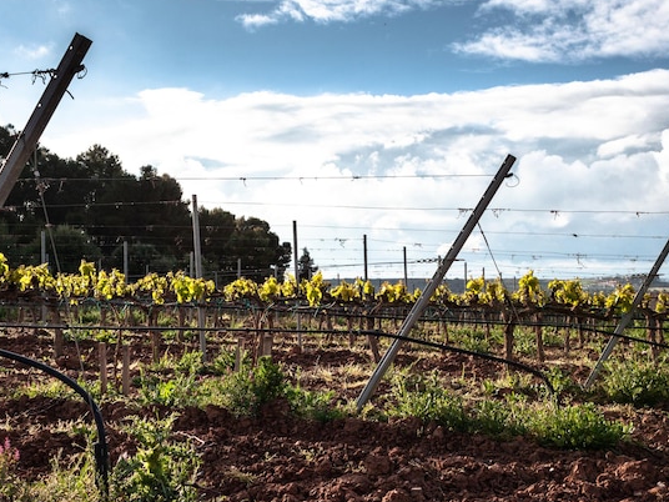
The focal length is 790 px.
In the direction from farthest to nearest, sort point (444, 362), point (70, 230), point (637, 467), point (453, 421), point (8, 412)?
point (70, 230) → point (444, 362) → point (8, 412) → point (453, 421) → point (637, 467)

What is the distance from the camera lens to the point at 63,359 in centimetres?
1182

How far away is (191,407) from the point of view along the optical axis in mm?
6876

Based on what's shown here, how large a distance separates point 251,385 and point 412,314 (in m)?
1.61

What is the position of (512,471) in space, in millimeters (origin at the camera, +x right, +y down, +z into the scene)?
(1167, 1445, 5200)

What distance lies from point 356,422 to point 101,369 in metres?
3.33

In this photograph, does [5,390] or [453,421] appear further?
[5,390]

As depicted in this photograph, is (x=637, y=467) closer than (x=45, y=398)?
Yes

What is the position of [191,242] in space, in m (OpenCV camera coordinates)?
(-6.70, -0.38, 37.20)

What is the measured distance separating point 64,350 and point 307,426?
862 cm

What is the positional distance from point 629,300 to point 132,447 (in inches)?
459

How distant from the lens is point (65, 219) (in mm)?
35395

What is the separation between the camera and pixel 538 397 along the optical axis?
8597 millimetres

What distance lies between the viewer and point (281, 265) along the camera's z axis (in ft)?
132

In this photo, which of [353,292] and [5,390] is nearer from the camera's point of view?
[5,390]

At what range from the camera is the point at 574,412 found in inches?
230

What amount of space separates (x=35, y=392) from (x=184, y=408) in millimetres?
2130

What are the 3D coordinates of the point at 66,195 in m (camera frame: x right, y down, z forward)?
(-12.29, -2.55, 36.43)

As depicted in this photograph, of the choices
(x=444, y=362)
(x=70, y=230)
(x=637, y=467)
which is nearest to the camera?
(x=637, y=467)

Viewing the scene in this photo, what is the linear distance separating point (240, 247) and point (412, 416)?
31201 millimetres

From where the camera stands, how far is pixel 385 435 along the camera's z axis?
612 centimetres

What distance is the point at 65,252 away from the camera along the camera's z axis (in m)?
31.4

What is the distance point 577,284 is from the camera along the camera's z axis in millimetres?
15219
